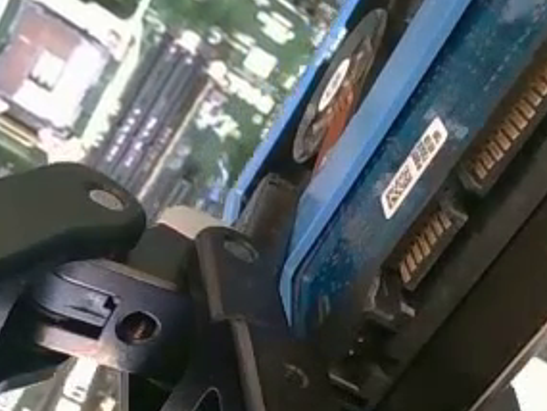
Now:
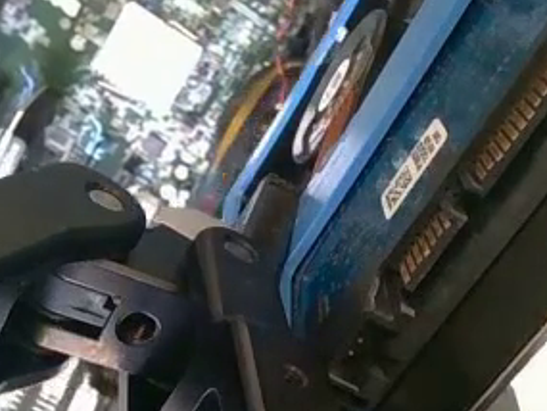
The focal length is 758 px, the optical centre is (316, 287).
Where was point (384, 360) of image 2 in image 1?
moved
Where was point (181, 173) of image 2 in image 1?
hidden
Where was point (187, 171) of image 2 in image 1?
hidden
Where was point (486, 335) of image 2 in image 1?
on the gripper
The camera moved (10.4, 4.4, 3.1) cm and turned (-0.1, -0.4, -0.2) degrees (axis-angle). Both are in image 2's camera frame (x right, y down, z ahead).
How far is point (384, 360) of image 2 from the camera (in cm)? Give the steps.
Same point in image 1: it moved, so can't triangulate
Estimated depth ≈ 10.4 cm
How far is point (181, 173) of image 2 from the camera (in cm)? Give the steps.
Same point in image 1: hidden, so can't triangulate
Estimated depth ≈ 44.1 cm
